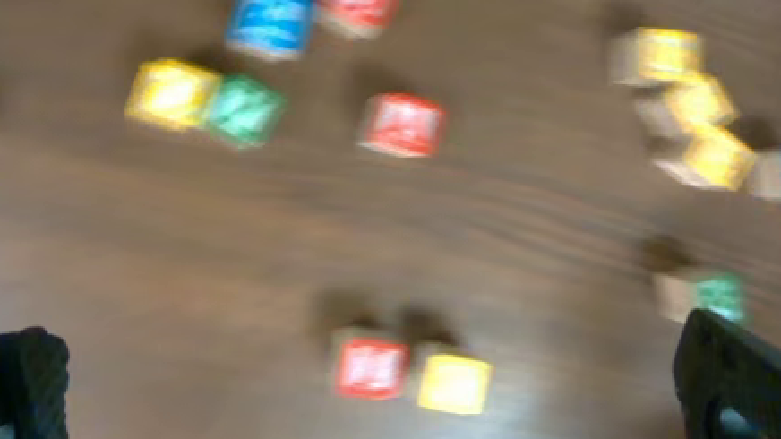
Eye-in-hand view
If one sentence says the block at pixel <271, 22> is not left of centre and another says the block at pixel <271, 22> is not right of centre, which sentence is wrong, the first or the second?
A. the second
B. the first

B. the first

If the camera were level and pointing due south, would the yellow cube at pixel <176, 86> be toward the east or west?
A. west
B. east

B. east

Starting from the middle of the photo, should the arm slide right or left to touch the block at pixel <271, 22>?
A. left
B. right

A. left

